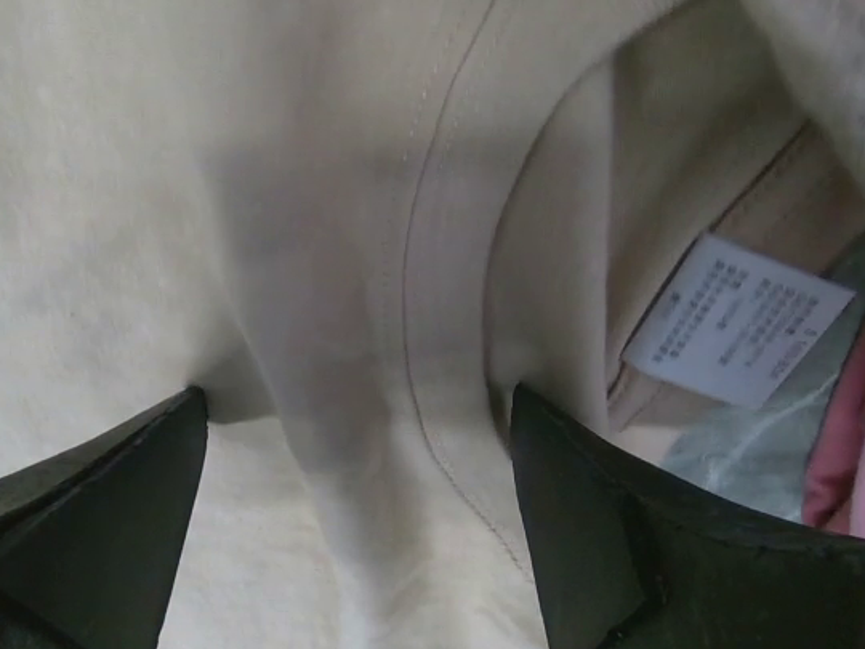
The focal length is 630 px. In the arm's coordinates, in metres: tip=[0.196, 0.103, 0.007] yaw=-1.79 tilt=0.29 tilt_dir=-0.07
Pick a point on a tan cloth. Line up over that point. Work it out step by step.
Tan cloth: at (356, 189)
Spot straight below the gripper: (355, 404)
Gap right in the image: about 0.001 m
Gap up in the image: about 0.052 m
Image right, in the arm's axes = (cos(yaw), sin(yaw)) = (cos(-1.79), sin(-1.79)) = (-0.217, -0.976)
Image up, in the arm's axes = (-sin(yaw), cos(yaw)) = (0.976, -0.217)
Move = gap right * image right + gap up * image up = 0.001 * (-0.217, -0.976) + 0.052 * (0.976, -0.217) = (0.051, -0.012) m
Target = tip + move = (0.196, 0.103) + (0.051, -0.012) = (0.247, 0.091) m
Length of the move = sqrt(0.051^2 + (-0.012)^2) = 0.052 m
Lined up already (within 0.02 m)? 0.052 >= 0.02, so no
